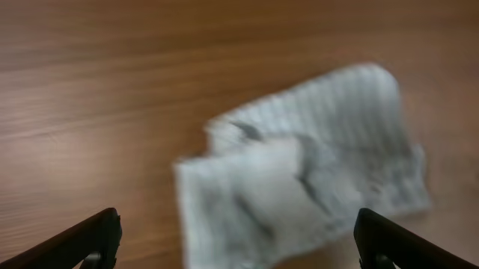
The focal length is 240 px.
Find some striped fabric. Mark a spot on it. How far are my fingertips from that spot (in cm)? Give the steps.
Where the fingertips would meet: at (237, 220), depth ≈ 9.5 cm
Striped fabric: at (313, 158), depth ≈ 20.4 cm
Forward = object depth − fingertip depth = 20.4 − 9.5 = 10.9 cm
Right of the fingertips ≈ 6.2 cm
Down from the fingertips ≈ -1.4 cm
Total distance = √(forward² + right² + down²) = √(10.9² + 6.2² + (-1.4)²) = 12.6 cm
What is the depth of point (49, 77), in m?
0.17
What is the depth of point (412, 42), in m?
0.22
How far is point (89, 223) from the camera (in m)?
0.08
